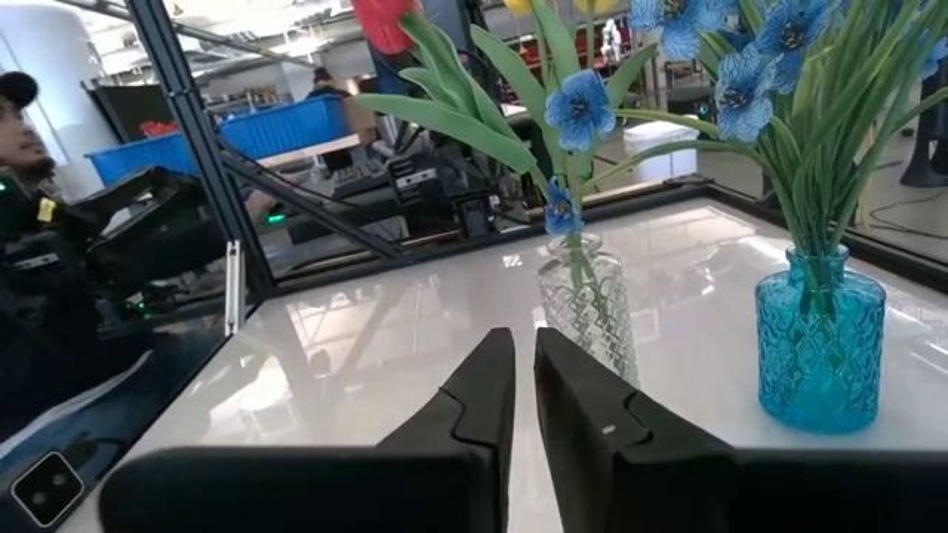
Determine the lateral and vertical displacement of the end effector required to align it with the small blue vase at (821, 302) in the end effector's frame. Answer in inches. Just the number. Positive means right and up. (7.2, -2.3)
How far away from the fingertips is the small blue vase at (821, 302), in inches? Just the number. 9.6
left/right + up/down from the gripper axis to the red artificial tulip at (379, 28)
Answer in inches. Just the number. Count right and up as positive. (-3.0, 3.6)
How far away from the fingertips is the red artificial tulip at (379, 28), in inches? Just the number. 10.6
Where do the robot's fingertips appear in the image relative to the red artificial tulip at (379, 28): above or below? below
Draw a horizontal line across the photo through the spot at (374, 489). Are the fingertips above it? yes
